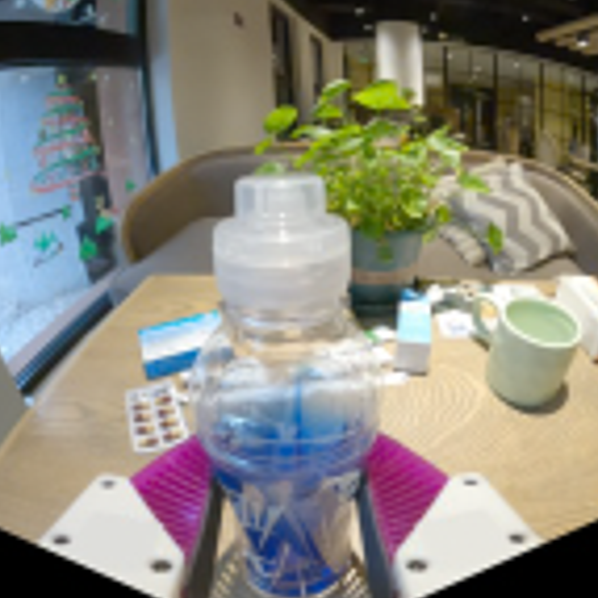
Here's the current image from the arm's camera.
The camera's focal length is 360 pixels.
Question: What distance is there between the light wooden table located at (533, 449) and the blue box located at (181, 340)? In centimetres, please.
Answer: 39.0 cm

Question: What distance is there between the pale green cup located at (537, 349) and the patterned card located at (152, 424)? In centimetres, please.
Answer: 37.1 cm

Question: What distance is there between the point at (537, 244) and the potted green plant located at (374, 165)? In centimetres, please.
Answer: 102.1 cm

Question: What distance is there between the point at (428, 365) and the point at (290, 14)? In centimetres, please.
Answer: 466.1 cm

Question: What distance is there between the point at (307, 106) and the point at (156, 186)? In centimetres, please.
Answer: 382.7 cm

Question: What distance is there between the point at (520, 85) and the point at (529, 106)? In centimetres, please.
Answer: 39.0 cm

